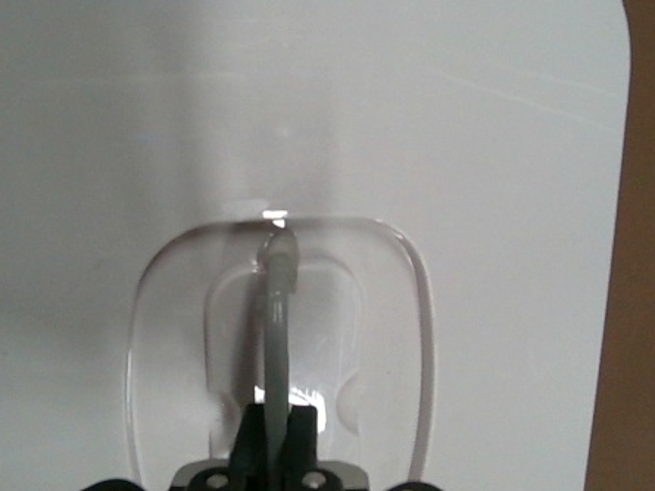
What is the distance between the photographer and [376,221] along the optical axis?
0.217 m

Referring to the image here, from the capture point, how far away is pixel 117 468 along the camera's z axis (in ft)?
0.653

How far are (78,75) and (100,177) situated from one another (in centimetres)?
3.3

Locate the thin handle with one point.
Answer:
[277, 309]

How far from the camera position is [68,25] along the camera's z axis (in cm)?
17.4

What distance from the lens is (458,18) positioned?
202mm

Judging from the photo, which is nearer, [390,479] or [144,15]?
[144,15]

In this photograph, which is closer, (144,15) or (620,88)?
(144,15)

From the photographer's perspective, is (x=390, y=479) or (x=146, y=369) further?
(x=390, y=479)

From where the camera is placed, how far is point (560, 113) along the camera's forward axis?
8.50 inches

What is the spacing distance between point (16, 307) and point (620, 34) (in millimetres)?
231

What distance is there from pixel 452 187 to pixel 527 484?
13.4 centimetres

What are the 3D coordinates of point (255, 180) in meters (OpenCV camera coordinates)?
(-0.026, -0.023, 0.202)

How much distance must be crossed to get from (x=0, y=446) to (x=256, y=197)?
12.1cm

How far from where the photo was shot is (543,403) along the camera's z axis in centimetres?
24.3

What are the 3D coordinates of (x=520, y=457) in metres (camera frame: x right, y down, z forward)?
(0.082, 0.091, 0.244)

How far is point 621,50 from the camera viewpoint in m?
0.207

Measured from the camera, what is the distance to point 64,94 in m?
0.178
